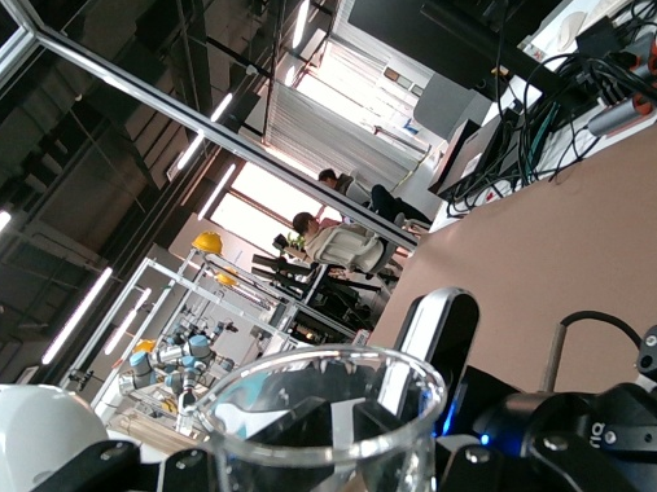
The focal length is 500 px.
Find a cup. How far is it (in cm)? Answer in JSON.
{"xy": [322, 430], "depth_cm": 13.6}
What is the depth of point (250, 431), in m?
0.13
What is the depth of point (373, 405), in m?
0.14
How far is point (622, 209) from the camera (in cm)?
58.1
